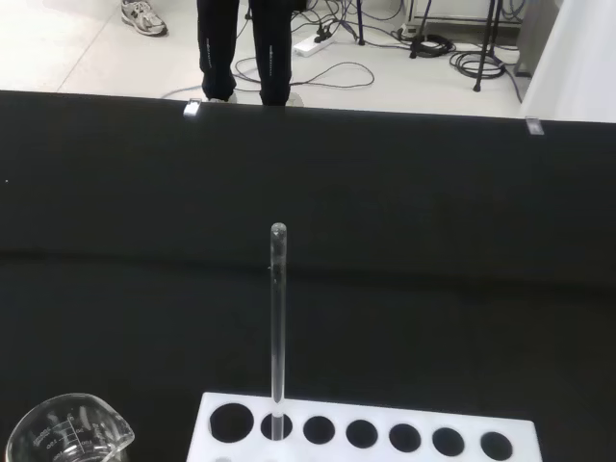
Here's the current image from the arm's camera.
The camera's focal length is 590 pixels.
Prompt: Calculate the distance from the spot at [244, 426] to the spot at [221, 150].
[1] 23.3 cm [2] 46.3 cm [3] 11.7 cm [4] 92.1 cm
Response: [2]

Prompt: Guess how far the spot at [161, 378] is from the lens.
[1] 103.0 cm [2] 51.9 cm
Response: [2]

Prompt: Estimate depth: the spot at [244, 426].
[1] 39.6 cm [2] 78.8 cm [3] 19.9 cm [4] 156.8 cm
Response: [1]

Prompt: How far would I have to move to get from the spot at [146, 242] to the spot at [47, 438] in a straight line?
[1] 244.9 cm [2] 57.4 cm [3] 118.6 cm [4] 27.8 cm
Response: [4]

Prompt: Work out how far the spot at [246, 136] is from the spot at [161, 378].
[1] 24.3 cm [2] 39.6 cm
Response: [2]

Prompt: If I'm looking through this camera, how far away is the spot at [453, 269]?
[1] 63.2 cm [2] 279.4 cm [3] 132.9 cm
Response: [1]

